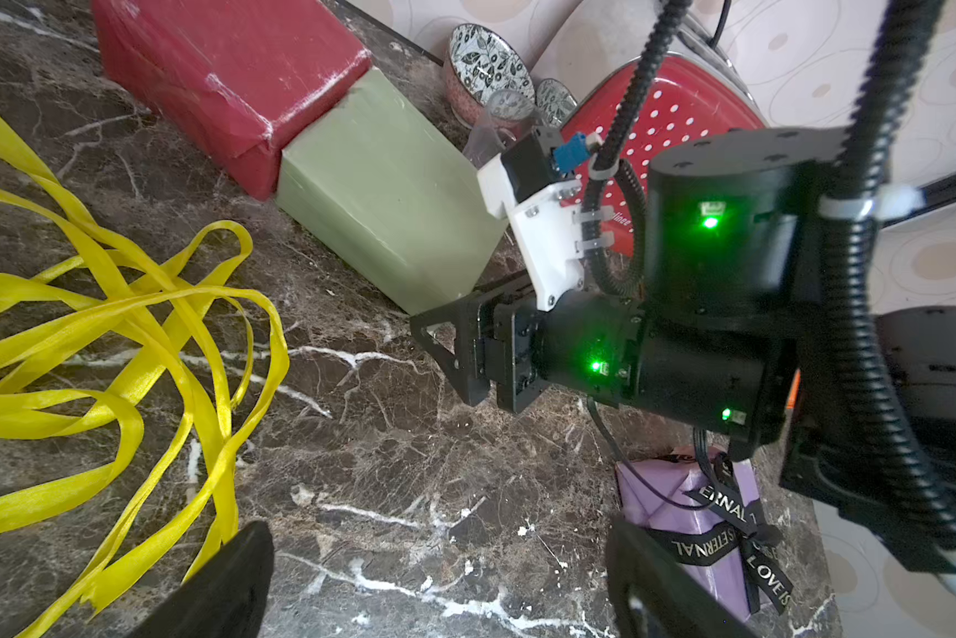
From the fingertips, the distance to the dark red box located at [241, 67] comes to 29.7 cm.
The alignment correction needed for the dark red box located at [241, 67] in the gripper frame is 13.2 cm to the left and 12.4 cm up.
